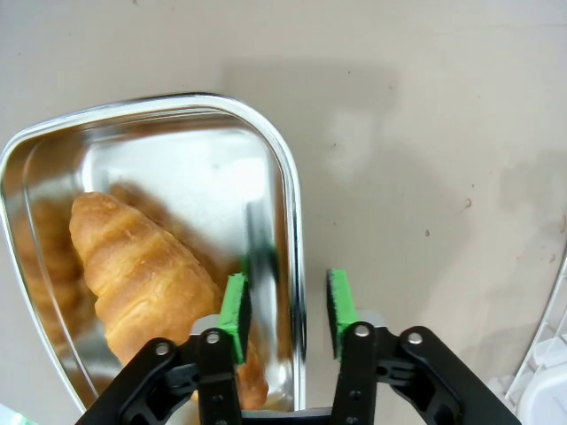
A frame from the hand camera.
Okay, pixel (313, 211) versus pixel (468, 411): which one's closer to the camera?
Pixel (468, 411)
Along the viewing direction, how far away is pixel (524, 232) in centimeters?
14.7 centimeters
Looking at this photo, what's the depth of pixel (55, 172) in centimeters?
14.0 centimeters
How far does the camera sit from pixel (522, 227) in centimeters?
14.6 centimeters
Depth reading at pixel (353, 278) in centimeters?
16.0 centimeters
Please tell me the depth of pixel (130, 73) as seen from the camera. Answer in centimeters.
13.2 centimeters
Could you tell me how far apart pixel (524, 232) and pixel (522, 227) really are in centimeters?
0.4 centimeters
